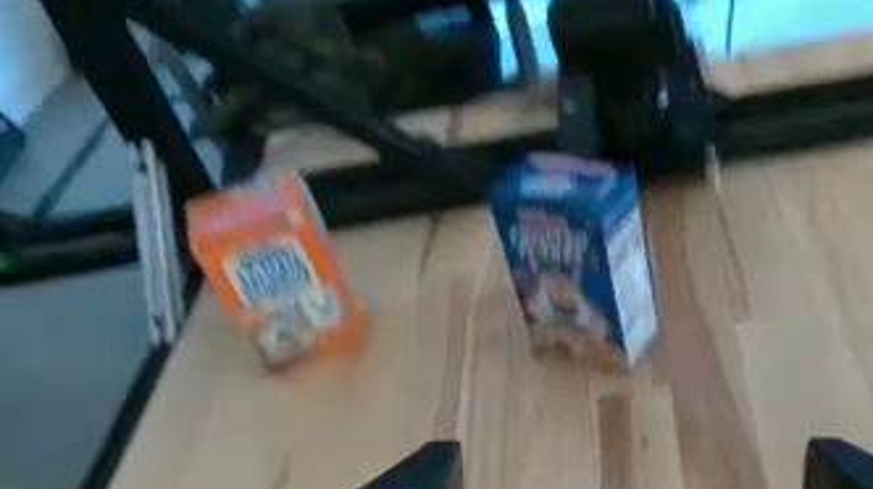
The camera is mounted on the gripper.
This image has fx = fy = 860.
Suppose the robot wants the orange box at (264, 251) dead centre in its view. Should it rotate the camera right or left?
left
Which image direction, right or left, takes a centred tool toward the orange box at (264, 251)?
left
